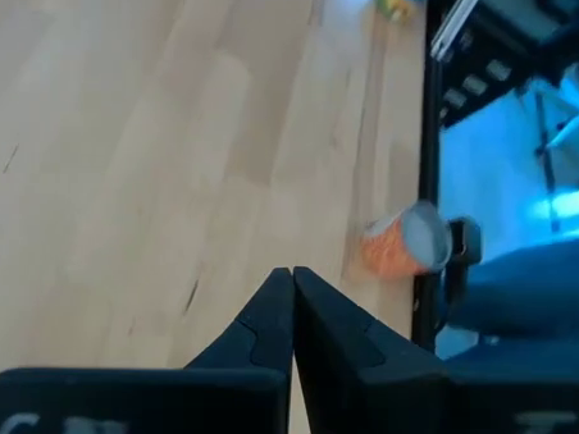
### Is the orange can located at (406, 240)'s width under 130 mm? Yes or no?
yes

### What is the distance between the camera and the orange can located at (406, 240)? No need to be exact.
15 in

